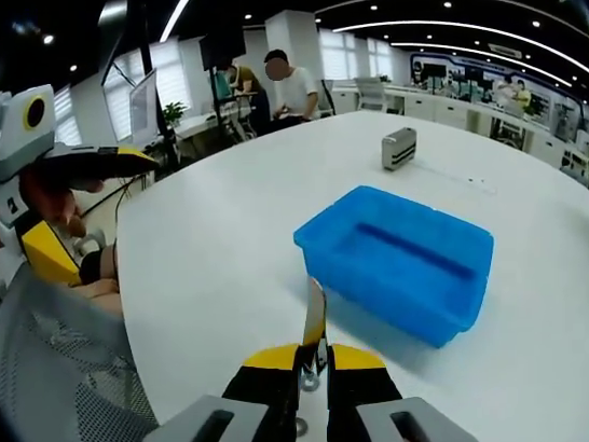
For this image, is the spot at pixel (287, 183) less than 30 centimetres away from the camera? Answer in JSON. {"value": false}
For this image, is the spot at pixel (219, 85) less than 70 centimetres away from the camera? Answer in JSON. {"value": false}
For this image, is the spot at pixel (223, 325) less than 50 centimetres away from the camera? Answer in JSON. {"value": true}
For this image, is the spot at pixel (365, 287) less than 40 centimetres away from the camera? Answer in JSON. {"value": true}
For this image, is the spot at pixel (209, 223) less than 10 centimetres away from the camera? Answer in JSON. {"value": false}
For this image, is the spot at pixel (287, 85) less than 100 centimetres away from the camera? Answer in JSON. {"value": false}
